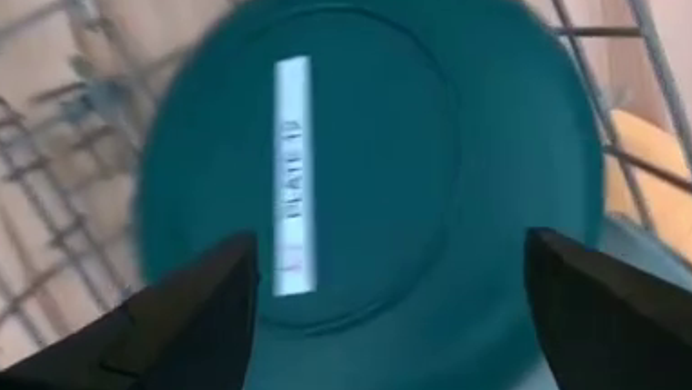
- Give me the depth of the plate at (368, 220).
- Somewhere near 7.6 in.
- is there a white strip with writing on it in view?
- yes, there's a white label strip with black lettering.
- What is the Euclidean distance between the spot at (334, 98) and the plate at (368, 220)?
- 1.8 in
- what depth is the spot at (497, 53) at
- That's 7.5 in.
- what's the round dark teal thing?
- it's a plate.
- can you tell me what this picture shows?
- a dark teal plate with a white label on it sits by a metal wire rack, with two dark gripper fingers reaching in from the bottom corners.
